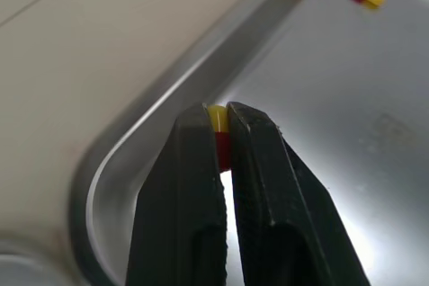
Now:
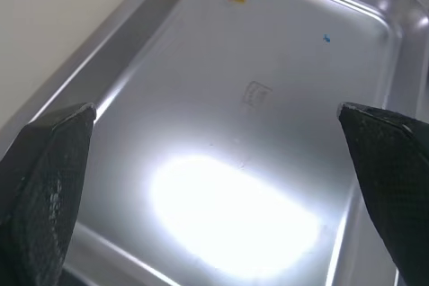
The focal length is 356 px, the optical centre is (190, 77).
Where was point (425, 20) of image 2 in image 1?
out of view
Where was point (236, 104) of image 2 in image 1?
[363, 141]
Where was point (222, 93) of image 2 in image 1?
[347, 124]
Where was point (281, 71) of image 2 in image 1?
[422, 106]
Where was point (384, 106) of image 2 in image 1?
out of view
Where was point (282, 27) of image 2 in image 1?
[425, 49]
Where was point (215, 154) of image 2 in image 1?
hidden
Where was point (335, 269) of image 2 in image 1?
out of view
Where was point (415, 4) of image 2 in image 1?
out of view
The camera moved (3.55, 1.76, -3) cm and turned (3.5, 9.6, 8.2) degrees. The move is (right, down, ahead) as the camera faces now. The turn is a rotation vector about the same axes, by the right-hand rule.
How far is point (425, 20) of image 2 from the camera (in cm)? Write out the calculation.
Same point in image 1: out of view, so can't triangulate
Depth by eye ~ 26.5 cm
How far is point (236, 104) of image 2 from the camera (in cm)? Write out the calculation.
Same point in image 1: (363, 141)
Lens distortion: small
Without the rotation = (363, 141) rotated by (-3.5, -9.6, -8.2) degrees = (304, 139)
Disparity in x = 304 - 236 = 68 px
Pixels from centre = 304 - 190 = 114 px
Depth = (focal length * move right - pixels from centre * move ahead) / disparity = (356 * 3.55 - 114 * (-3)) / 68 = (1263.8 - (-342)) / 68 = 1605.8 / 68 = 23.6 cm
